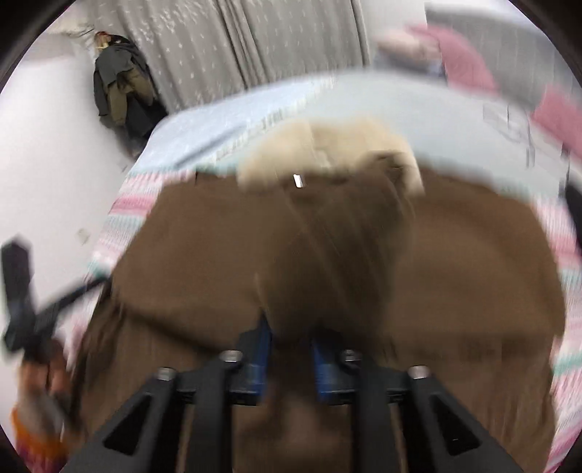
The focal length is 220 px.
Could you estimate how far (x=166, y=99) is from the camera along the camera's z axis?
1390 millimetres

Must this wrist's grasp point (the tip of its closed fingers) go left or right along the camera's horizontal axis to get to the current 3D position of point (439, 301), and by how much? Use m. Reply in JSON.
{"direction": "right", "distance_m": 0.123}

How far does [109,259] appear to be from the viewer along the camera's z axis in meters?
0.32

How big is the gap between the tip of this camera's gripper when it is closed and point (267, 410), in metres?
0.09

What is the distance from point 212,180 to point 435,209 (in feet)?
0.95

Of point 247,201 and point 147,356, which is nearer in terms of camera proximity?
point 147,356

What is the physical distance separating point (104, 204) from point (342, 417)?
5.605 ft

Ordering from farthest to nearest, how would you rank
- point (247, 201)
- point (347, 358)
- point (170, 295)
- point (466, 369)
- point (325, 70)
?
point (325, 70) → point (247, 201) → point (170, 295) → point (466, 369) → point (347, 358)

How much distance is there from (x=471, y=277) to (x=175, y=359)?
28.6 centimetres

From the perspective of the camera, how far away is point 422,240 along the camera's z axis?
0.19 metres

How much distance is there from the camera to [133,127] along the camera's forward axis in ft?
4.12

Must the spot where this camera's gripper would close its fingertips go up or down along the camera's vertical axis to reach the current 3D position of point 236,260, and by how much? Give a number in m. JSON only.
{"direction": "up", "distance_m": 0.032}

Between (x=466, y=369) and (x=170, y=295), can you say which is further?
(x=170, y=295)

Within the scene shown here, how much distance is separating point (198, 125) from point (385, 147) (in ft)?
2.54

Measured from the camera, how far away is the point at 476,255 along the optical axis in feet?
0.54

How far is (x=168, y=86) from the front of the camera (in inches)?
51.10

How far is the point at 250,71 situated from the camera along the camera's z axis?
1.47 m

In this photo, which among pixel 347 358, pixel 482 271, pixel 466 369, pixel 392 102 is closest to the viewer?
pixel 347 358

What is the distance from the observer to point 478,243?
16.8 centimetres

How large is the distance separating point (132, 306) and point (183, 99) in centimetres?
206.3

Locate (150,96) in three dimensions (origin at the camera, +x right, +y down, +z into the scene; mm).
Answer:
(-1151, -1281, 1180)

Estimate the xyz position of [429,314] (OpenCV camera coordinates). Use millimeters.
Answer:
(111, 48, 156)

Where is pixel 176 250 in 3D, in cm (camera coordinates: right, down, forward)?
(-14.1, -0.6, 24.6)

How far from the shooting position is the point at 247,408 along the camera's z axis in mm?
145

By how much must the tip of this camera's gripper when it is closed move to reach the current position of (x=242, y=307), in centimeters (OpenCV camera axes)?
(-4.5, 0.8, 5.7)

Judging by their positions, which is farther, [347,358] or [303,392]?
[303,392]

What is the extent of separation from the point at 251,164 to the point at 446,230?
255 millimetres
